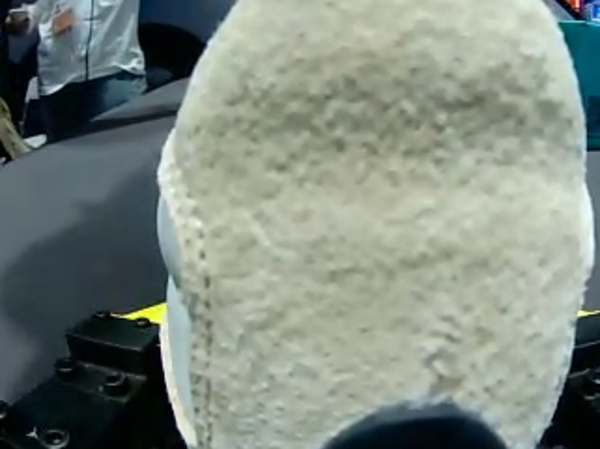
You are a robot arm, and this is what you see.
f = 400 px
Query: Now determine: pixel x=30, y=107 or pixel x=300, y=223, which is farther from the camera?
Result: pixel x=30, y=107
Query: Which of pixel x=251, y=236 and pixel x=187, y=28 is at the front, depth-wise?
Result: pixel x=251, y=236
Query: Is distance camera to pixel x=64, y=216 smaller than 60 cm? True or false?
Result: true
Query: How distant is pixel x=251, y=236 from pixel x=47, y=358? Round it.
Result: approximately 14 cm
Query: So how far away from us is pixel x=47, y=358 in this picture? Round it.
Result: approximately 13 cm
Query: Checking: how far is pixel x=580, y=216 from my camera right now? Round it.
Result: approximately 5 cm
